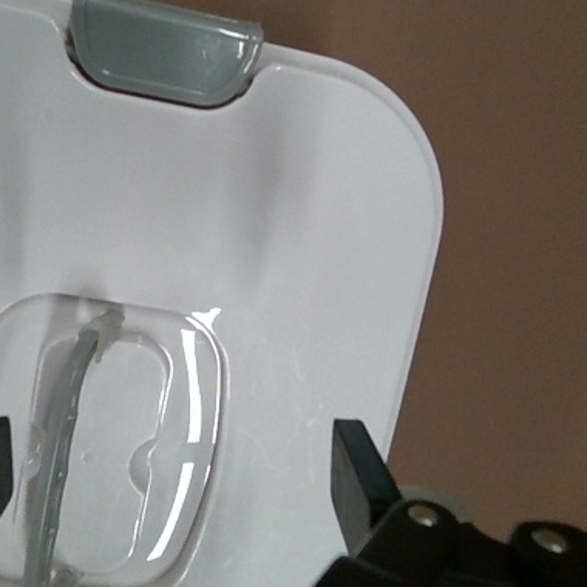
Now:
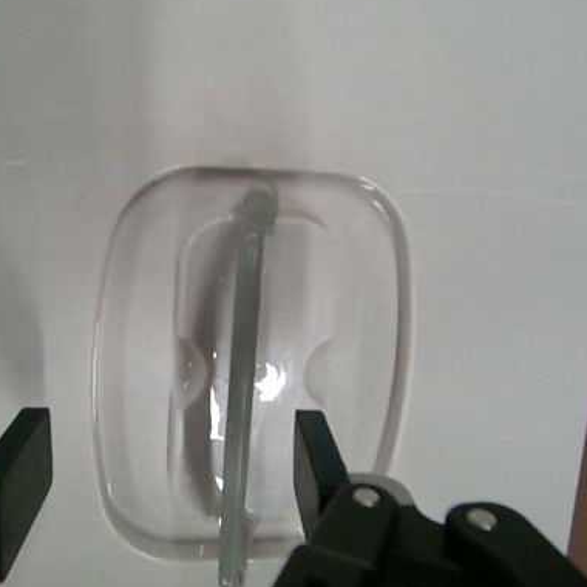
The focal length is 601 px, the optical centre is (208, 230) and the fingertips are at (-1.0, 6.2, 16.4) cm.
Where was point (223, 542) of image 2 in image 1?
out of view
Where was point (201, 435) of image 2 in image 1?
[40, 502]
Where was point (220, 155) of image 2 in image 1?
[78, 287]
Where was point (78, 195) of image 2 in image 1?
out of view
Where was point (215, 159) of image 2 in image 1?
[74, 290]
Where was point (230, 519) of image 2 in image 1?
[64, 570]
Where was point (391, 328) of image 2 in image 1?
[207, 435]
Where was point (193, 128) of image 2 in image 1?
[59, 265]
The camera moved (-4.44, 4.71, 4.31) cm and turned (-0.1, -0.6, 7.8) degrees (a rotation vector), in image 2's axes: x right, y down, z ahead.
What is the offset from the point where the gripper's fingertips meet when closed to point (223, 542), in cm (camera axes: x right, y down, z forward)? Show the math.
Match in image 1: out of view, so can't triangulate
Depth ≈ 16.7 cm
Right of the camera = (x - centre x) · depth / focal length = (223 - 208) · 16.7 / 601 = 0.4 cm
Down from the camera = (y - centre y) · depth / focal length = (542 - 230) · 16.7 / 601 = 8.7 cm
From the fingertips = (right, down, depth) - fingertips = (0.4, 8.7, 16.7) - (-1.0, 6.2, 16.4) = (1.4, 2.5, 0.3) cm
Would closing now pinch that exact spot? no
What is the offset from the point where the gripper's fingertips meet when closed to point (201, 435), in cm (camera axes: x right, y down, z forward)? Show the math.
Match in image 1: (40, 502)
Lens distortion: small
With the camera's turn undone = (40, 502) rotated by (0.1, 0.6, -7.8) degrees = (85, 520)
Parallax in x = 85 - 201 = -116 px
Pixels from centre = 85 - 208 = -123 px
Depth = (focal length · move right - pixels from centre · move ahead) / parallax = (601 · (-4.44) - (-123) · 4.31) / (-116) = (-2668.44 - (-530.13)) / (-116) = -2138.31 / (-116) = 18.4 cm
Right of the camera = (x - centre x) · depth / focal length = (201 - 208) · 18.4 / 601 = -0.2 cm
Down from the camera = (y - centre y) · depth / focal length = (435 - 230) · 18.4 / 601 = 6.3 cm
From the fingertips = (right, down, depth) - fingertips = (-0.2, 6.3, 18.4) - (-1.0, 6.2, 16.4) = (0.8, 0.1, 2.0) cm
Would closing now pinch that exact spot? no
